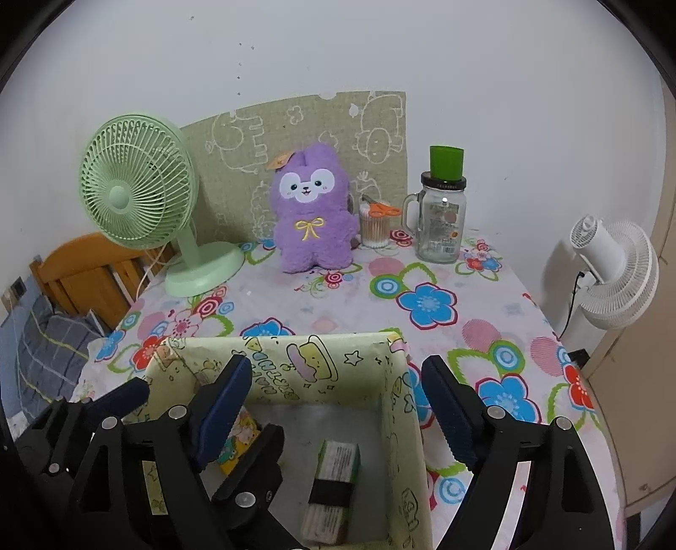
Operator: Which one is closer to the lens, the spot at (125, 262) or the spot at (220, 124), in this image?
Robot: the spot at (220, 124)
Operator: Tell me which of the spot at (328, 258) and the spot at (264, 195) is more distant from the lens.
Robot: the spot at (264, 195)
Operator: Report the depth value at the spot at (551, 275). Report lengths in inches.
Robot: 22.6 inches
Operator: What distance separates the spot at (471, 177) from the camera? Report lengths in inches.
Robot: 17.5 inches
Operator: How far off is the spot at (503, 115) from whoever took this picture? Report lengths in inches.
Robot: 13.9 inches
